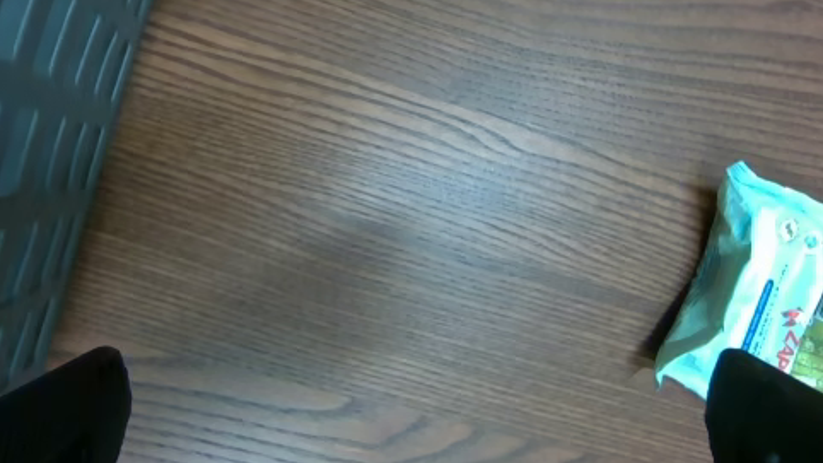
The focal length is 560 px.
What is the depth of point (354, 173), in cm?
28.8
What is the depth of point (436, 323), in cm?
29.3
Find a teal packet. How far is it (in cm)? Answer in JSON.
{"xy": [779, 233], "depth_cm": 28.1}
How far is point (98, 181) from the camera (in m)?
0.268
